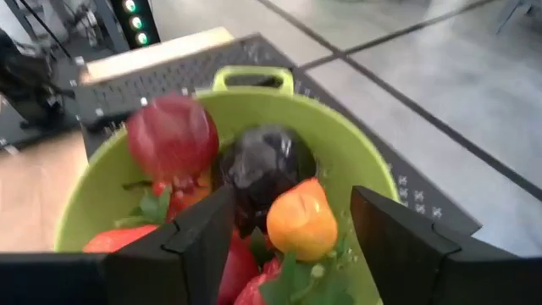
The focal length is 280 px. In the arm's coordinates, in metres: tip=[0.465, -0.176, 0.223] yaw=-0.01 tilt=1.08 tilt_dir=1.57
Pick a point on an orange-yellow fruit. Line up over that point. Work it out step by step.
Orange-yellow fruit: pixel (301, 223)
Spot straight below the gripper: (295, 210)
Offset right in the picture ≈ 0.002 m
Offset up in the picture ≈ -0.005 m
Picture right, in the arm's axes = (cos(yaw), sin(yaw)) = (cos(-0.01), sin(-0.01)) = (1.000, -0.010)
Picture up, in the arm's axes = (-sin(yaw), cos(yaw)) = (0.010, 1.000)
Move = offset right × picture right + offset up × picture up = 0.002 × (1.000, -0.010) + (-0.005) × (0.010, 1.000) = (0.002, -0.005) m
Target = tip + move = (0.465, -0.176) + (0.002, -0.005) = (0.467, -0.181) m
Distance to move = √(0.002² + (-0.005)²) = 0.005 m
Already lined up (within 0.02 m)? 0.005 < 0.02, so yes
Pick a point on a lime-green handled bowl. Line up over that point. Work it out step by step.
Lime-green handled bowl: pixel (243, 107)
Spot straight below the gripper: (295, 210)
Offset right in the picture ≈ -0.028 m
Offset up in the picture ≈ 0.082 m
Picture right, in the arm's axes = (cos(yaw), sin(yaw)) = (cos(-0.01), sin(-0.01)) = (1.000, -0.010)
Picture up, in the arm's axes = (-sin(yaw), cos(yaw)) = (0.010, 1.000)
Move = offset right × picture right + offset up × picture up = -0.028 × (1.000, -0.010) + 0.082 × (0.010, 1.000) = (-0.027, 0.082) m
Target = tip + move = (0.465, -0.176) + (-0.027, 0.082) = (0.438, -0.094) m
Distance to move = √((-0.027)² + 0.082²) = 0.086 m
Already lined up (within 0.02 m)? 0.086 ≥ 0.02, so no
